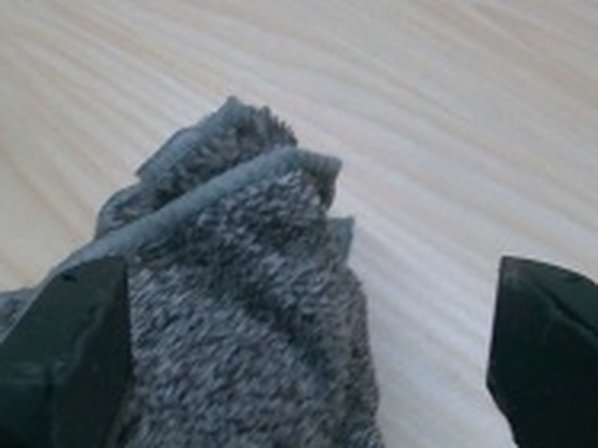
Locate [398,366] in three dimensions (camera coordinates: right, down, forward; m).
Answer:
(0.029, 0.042, 0.205)

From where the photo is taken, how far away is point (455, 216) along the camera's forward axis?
235 mm

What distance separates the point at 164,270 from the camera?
0.161 m

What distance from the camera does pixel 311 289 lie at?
0.519ft

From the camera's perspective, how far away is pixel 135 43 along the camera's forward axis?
0.276m

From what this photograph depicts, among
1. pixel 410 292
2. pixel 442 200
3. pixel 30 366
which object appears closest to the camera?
pixel 30 366

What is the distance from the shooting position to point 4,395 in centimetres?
6.6

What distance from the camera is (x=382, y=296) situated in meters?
0.218

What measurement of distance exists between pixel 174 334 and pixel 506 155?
14.8 centimetres

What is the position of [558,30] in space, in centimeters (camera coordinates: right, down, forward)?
(10.2, -7.6, 28.6)

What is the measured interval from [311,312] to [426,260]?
7.9cm

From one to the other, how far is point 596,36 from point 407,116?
0.289ft

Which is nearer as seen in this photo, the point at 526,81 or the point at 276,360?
the point at 276,360

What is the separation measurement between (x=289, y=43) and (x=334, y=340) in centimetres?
15.5

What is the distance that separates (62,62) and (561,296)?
23.1 centimetres

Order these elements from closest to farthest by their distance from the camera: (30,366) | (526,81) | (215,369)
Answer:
1. (30,366)
2. (215,369)
3. (526,81)

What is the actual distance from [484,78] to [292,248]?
144 mm

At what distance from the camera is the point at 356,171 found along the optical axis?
9.60 inches

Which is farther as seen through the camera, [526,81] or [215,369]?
[526,81]

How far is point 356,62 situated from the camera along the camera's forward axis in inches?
10.74

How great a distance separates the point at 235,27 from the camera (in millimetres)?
282

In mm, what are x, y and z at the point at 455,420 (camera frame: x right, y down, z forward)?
(44, 56, 197)
